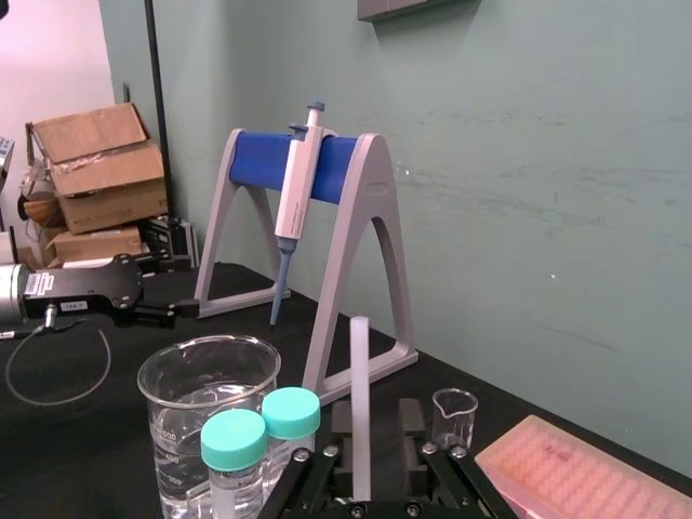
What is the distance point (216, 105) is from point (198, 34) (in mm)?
238

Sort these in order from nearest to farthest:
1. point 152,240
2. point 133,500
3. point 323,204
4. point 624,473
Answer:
point 624,473
point 133,500
point 323,204
point 152,240

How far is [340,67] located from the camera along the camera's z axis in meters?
0.918

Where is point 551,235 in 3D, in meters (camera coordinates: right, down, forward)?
(0.310, -0.048, 0.652)

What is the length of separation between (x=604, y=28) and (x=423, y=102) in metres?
0.301

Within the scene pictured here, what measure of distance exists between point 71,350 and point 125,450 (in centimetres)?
23.1

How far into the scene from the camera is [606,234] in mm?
595

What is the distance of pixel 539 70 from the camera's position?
0.620 metres

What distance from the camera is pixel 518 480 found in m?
0.283

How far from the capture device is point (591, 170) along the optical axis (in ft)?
1.945

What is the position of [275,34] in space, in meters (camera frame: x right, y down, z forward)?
(-0.189, -0.585, 1.064)

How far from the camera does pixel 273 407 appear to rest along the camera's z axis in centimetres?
24.0

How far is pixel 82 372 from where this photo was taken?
1.592 feet

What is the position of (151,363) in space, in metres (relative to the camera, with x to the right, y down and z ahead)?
(-0.138, 0.068, 0.294)

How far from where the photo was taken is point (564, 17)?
0.583 m

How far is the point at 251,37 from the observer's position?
1143 millimetres

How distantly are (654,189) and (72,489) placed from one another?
0.702 metres

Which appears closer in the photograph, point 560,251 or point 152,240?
point 560,251

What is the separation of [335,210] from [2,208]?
79.90 inches

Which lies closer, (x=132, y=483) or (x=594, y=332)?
(x=132, y=483)

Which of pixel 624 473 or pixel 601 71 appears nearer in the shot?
pixel 624 473

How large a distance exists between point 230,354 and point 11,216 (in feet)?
8.039

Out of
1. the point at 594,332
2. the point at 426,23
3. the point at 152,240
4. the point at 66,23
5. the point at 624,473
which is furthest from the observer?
the point at 66,23
